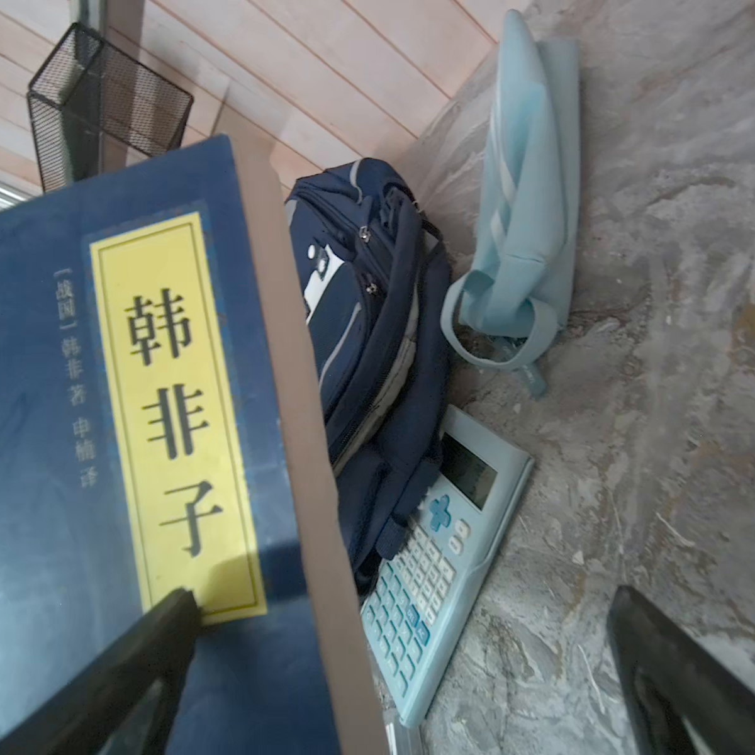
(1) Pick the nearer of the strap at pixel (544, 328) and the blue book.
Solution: blue book
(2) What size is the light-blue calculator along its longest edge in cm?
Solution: 15.8
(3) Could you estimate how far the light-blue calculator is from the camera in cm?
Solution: 25.1
